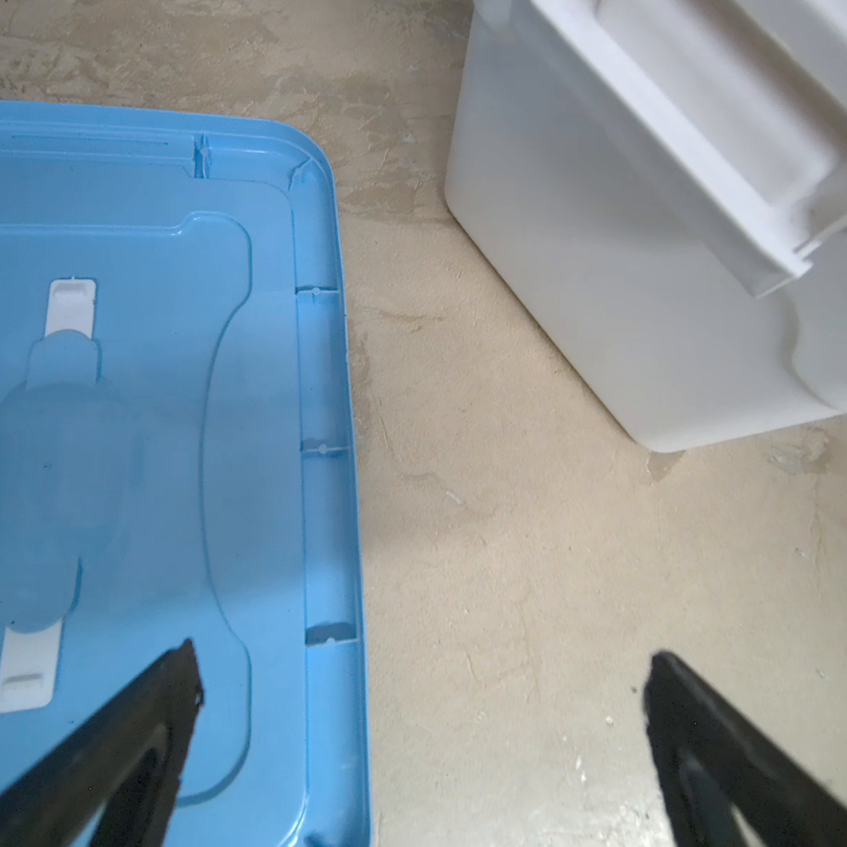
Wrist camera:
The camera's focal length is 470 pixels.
How far does the hand have to reach forward to get level with the blue lid seen at <63, 368>?

Roughly 13.4 centimetres.

Vertical misalignment, gripper frame, to the blue lid seen at <63, 368>: how much and which way?

0.9 centimetres up.

Work out how far left or right the blue lid seen at <63, 368> is from the claw.

15.4 centimetres left.

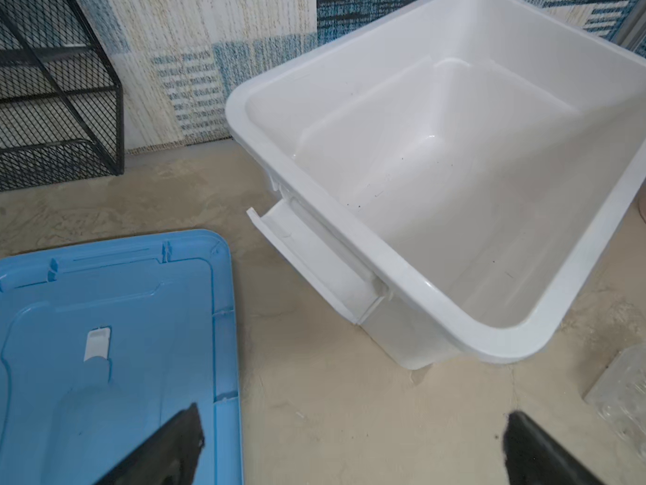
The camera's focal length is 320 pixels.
How far does the hand have to reach forward to get level with the blue lid seen at <64, 368>?

Roughly 14.4 centimetres.

Work out how far left or right the blue lid seen at <64, 368> is from the claw.

24.8 centimetres left.

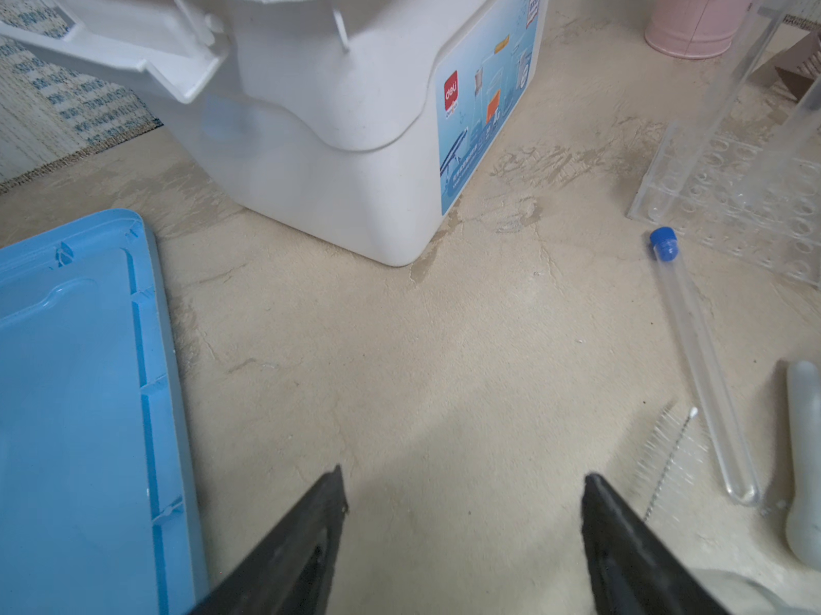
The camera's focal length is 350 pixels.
How far does the hand have to reach forward to get level with the loose tube seen at <703, 372>?

Roughly 9.6 centimetres.

Work out how far left or right the loose tube seen at <703, 372> is from the claw.

14.1 centimetres right.

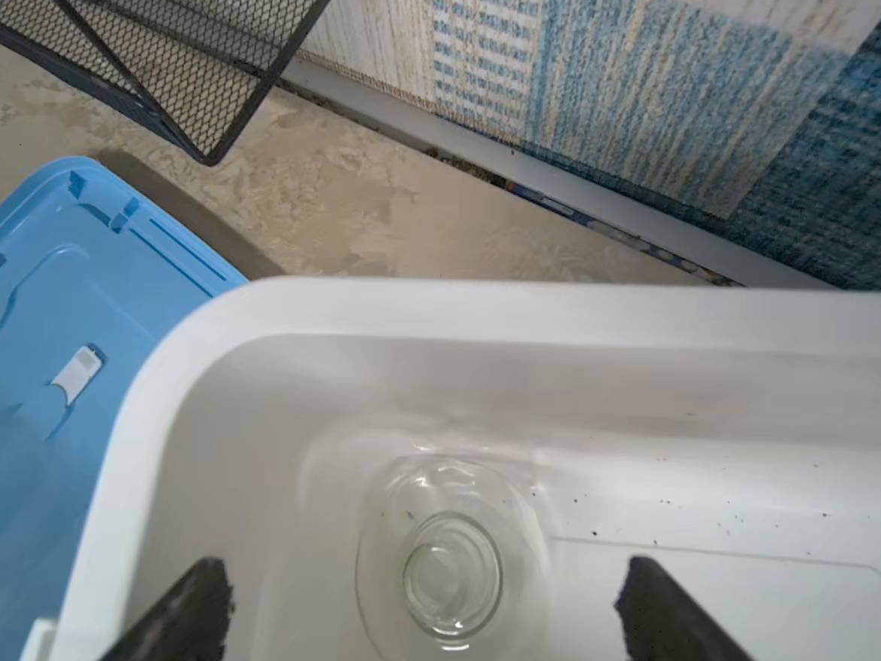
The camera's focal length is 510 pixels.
How far does the hand have to reach forward to get level with the white bin seen at <494, 313>?

Roughly 3.0 centimetres.

Work out how far left or right the white bin seen at <494, 313> is from the claw.

1.5 centimetres right.

